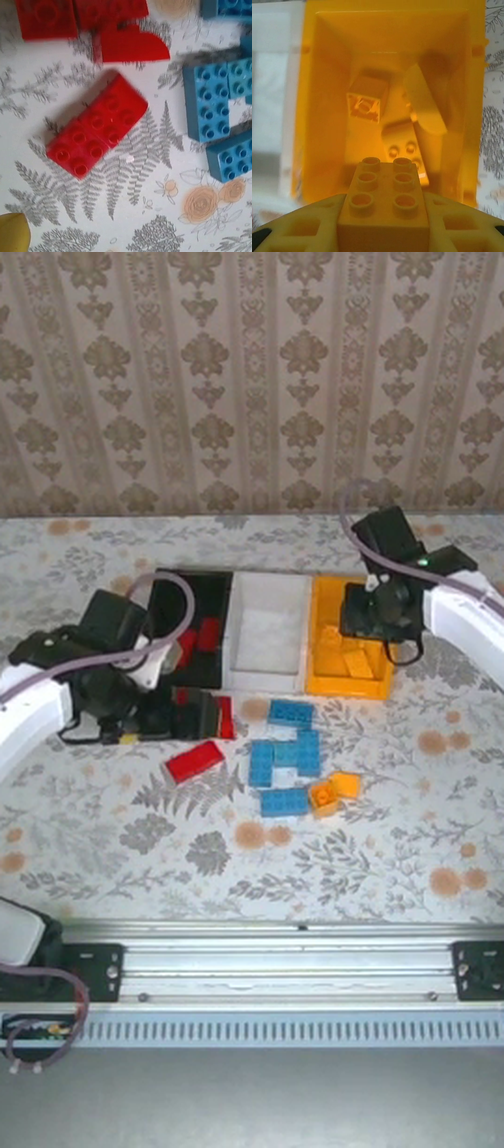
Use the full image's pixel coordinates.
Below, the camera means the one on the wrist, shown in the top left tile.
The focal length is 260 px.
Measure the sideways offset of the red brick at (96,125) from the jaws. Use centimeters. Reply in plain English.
The lateral shift required before the jaws line up with the red brick at (96,125) is 4.0 centimeters left.
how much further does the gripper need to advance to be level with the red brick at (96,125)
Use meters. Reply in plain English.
Counting only the direction the gripper points, the red brick at (96,125) is ahead of the jaw tips by 0.093 meters.
